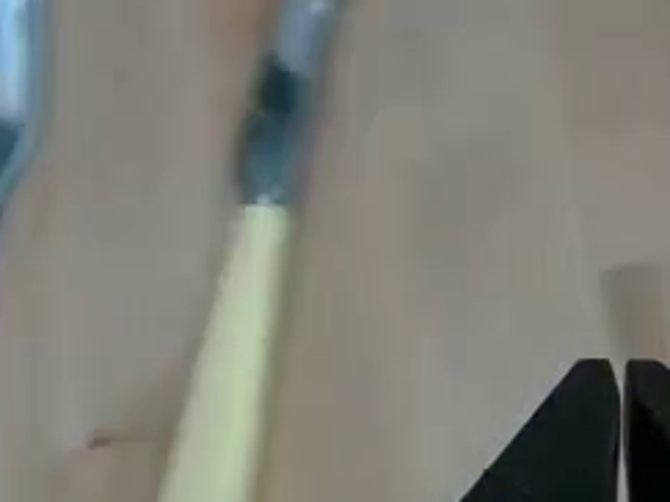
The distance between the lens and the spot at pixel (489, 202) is 19.6 cm.
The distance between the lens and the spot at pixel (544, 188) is 19.1 cm.
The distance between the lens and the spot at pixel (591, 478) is 7.1 cm.
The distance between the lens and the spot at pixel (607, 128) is 18.9 cm.
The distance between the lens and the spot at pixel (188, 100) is 23.7 cm.
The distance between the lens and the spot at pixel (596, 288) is 18.0 cm.
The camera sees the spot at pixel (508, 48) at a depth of 20.5 cm.
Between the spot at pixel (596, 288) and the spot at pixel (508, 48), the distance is 6.2 cm.
